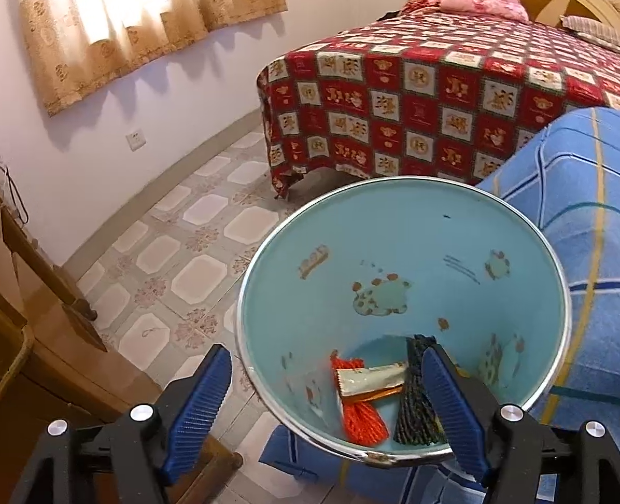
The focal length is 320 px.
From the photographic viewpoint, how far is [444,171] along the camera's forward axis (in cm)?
79.9

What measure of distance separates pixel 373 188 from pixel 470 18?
73.01 inches

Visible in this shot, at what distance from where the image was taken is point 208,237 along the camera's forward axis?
124.6cm

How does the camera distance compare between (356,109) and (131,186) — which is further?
(131,186)

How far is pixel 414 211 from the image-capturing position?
27.7 cm

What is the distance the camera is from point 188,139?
5.241 feet

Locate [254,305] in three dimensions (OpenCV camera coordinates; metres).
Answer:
(-0.038, 0.036, 0.214)

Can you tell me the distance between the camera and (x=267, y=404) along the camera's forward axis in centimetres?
15.2

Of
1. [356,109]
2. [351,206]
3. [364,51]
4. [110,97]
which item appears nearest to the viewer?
[351,206]

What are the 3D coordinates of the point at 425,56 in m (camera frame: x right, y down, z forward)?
(0.262, -0.462, 0.612)

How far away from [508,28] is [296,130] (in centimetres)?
123.5

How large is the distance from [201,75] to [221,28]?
32.0 centimetres

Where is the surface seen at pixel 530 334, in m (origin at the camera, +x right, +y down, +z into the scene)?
(0.163, 0.059, 0.190)

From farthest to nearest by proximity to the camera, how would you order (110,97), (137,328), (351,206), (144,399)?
(110,97) → (137,328) → (144,399) → (351,206)

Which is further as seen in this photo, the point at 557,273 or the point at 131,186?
the point at 131,186

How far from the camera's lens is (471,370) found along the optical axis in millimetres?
302

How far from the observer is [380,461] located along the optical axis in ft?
0.392

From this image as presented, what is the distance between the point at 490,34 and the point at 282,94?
0.824 meters

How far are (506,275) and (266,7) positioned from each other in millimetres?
2065

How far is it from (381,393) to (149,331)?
0.910 metres

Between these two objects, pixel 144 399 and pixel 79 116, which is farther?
pixel 79 116

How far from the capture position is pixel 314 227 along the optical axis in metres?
0.270

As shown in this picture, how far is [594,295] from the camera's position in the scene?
0.152 metres
